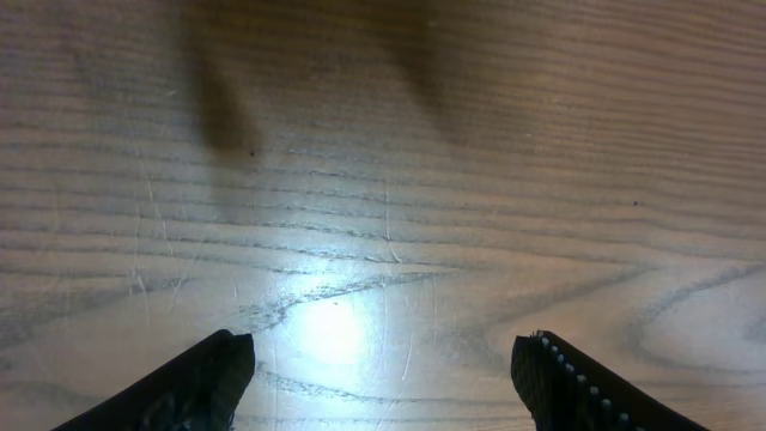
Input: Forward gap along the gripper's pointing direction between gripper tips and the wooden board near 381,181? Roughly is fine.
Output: About 0.07m, forward only.
